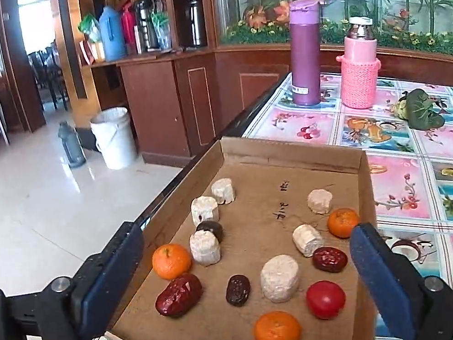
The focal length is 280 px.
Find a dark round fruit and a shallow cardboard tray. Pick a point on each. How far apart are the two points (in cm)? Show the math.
Dark round fruit: at (211, 227), depth ~ 27.0 cm
Shallow cardboard tray: at (294, 156), depth ~ 38.0 cm
Difference across the image ~ 12.1 cm
Depth difference = 38.0 - 27.0 = 11.0 cm
Straight-line distance = sqrt(difference across the image**2 + depth difference**2) = sqrt(12.1**2 + 11.0**2) = 16.4 cm
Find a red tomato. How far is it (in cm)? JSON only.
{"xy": [325, 300], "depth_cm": 18.2}
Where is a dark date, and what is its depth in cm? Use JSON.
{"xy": [238, 289], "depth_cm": 20.8}
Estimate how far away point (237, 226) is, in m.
0.29
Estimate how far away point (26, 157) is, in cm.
217.0
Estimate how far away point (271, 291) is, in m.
0.20
